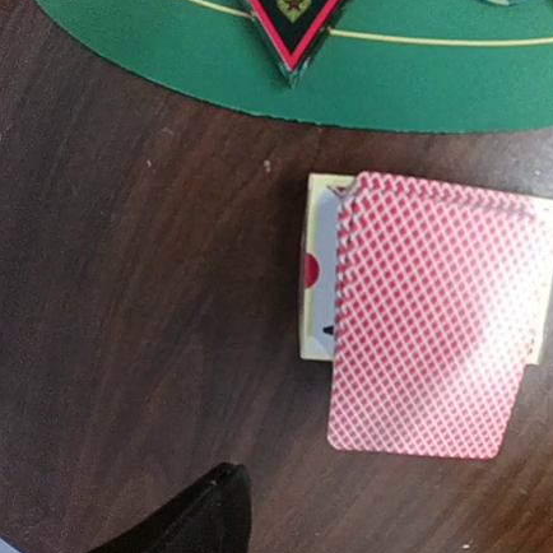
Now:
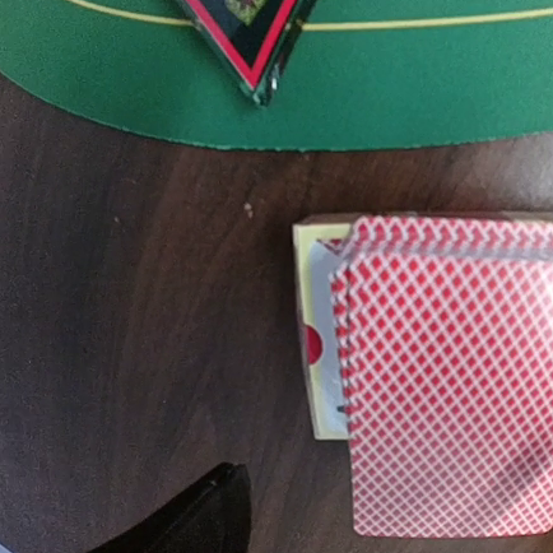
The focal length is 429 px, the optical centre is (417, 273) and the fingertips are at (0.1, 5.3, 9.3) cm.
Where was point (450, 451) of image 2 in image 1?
[415, 362]
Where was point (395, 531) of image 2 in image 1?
[363, 444]
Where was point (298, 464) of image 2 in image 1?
[275, 398]
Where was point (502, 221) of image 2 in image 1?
[466, 186]
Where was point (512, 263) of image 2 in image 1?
[472, 209]
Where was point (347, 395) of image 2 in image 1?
[338, 305]
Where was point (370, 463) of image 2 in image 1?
[349, 369]
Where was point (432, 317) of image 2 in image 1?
[411, 244]
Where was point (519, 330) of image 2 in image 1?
[474, 262]
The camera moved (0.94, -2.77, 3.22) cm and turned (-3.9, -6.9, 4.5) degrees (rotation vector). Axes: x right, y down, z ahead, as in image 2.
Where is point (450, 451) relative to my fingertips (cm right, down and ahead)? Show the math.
Match in image 1: (415, 362)
Lens distortion: large, but it has little effect on this depth
Without the rotation = (415, 362) rotated by (3.9, 6.9, -4.5) degrees = (472, 330)
Disparity in y = 330 - 451 = -121 px
Pixels from centre = 330 - 273 = 57 px
Depth = (focal length * move down - pixels from centre * move ahead) / disparity = (429 * (-2.77) - 57 * 3.22) / (-121) = (-1188.33 - 183.54) / (-121) = -1371.87 / (-121) = 11.3 cm
Right of the camera ≈ 0.9 cm
Down from the camera ≈ 5.0 cm
From the fingertips = (right, down, depth) - fingertips = (0.9, 5.0, 11.3) - (0.1, 5.3, 9.3) = (0.8, -0.3, 2.0) cm
If I closed now, would that point be between the fingertips? no
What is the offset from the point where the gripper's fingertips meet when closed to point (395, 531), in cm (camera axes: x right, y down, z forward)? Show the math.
Match in image 1: (363, 444)
Lens distortion: too large to triangulate
Estimated depth ≈ 11.4 cm
Right of the camera ≈ -0.7 cm
Down from the camera ≈ 7.8 cm
From the fingertips = (right, down, depth) - fingertips = (-0.7, 7.8, 11.4) - (0.1, 5.3, 9.3) = (-0.8, 2.5, 2.1) cm
If I closed now, would that point be between the fingertips? no
